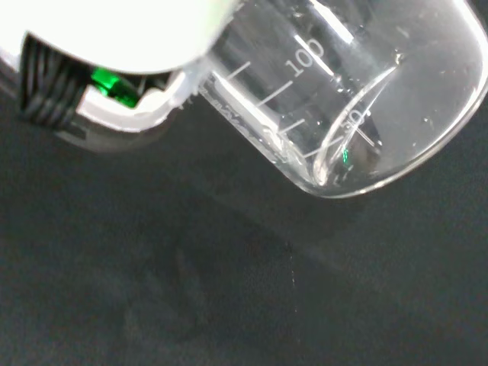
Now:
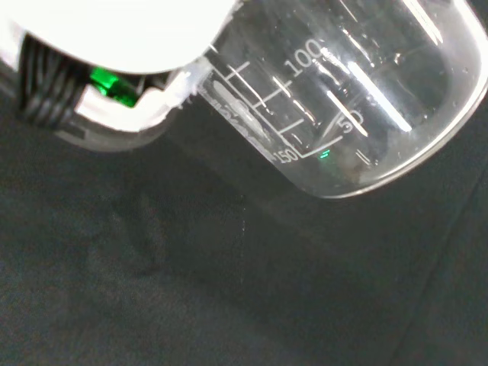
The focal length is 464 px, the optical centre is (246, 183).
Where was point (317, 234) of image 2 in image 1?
[381, 280]
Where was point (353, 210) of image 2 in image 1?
[420, 250]
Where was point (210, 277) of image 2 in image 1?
[261, 338]
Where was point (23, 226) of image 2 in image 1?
[56, 294]
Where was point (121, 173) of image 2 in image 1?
[153, 230]
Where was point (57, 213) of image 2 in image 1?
[90, 277]
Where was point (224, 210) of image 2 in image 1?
[268, 260]
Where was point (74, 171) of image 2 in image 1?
[105, 232]
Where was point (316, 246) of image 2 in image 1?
[383, 295]
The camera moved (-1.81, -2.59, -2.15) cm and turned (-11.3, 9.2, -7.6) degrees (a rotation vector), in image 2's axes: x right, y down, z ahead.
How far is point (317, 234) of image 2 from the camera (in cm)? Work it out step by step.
Same point in image 1: (381, 280)
Lens distortion: small
Corrected for the turn = (381, 280) rotated by (11.3, -9.2, 7.6) degrees = (294, 197)
Parallax in y = 197 - 234 = -37 px
Pixels from centre = 197 - 183 = 14 px
Depth = (focal length · move down - pixels from centre · move ahead) / parallax = (464 · (-2.59) - 14 · (-2.15)) / (-37) = (-1201.76 - (-30.1)) / (-37) = -1171.66 / (-37) = 31.7 cm
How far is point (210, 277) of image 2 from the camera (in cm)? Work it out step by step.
Same point in image 1: (261, 338)
Lens distortion: small
Corrected for the turn = (261, 338) rotated by (11.3, -9.2, 7.6) degrees = (173, 238)
Parallax in y = 238 - 277 = -39 px
Pixels from centre = 238 - 183 = 55 px
Depth = (focal length · move down - pixels from centre · move ahead) / parallax = (464 · (-2.59) - 55 · (-2.15)) / (-39) = (-1201.76 - (-118.25)) / (-39) = -1083.51 / (-39) = 27.8 cm
